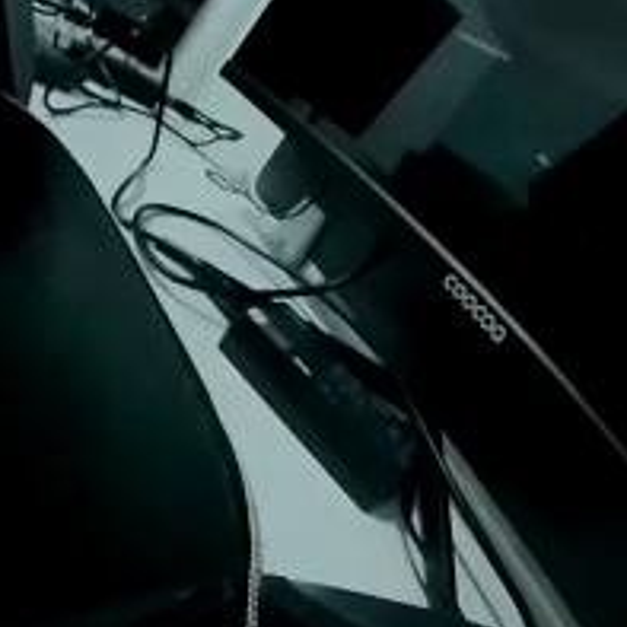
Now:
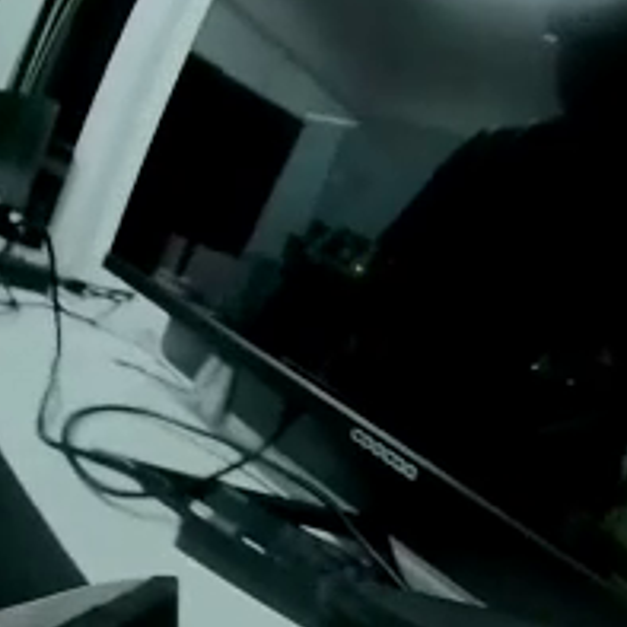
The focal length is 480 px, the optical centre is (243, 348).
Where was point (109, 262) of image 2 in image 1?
[230, 74]
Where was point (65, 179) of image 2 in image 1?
[196, 14]
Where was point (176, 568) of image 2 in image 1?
[215, 376]
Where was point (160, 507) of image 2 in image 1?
[212, 307]
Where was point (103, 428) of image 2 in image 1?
[176, 226]
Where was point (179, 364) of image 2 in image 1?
[269, 203]
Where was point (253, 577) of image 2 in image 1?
[290, 399]
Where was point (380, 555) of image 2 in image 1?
[429, 435]
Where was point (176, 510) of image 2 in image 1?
[228, 313]
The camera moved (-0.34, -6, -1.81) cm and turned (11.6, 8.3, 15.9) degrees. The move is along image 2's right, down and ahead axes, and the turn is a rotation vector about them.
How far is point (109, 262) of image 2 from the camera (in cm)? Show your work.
In image 1: (230, 74)
Lens distortion: too large to triangulate
Estimated depth ≈ 43.0 cm
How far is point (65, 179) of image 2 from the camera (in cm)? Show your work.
In image 1: (196, 14)
Lens distortion: too large to triangulate
Estimated depth ≈ 82.8 cm
